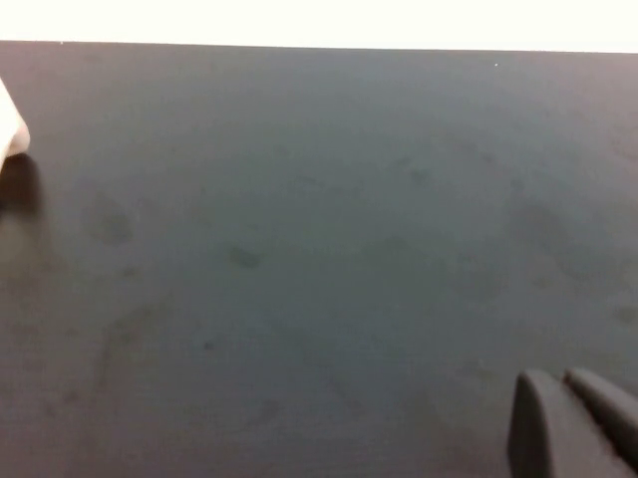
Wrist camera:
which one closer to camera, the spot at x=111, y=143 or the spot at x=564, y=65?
The spot at x=111, y=143
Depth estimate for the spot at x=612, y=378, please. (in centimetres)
Approximately 30.8 centimetres
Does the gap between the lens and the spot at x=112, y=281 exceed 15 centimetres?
Yes
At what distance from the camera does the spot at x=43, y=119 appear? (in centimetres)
Approximately 41.7 centimetres
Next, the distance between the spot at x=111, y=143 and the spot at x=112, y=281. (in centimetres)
Approximately 12.9 centimetres
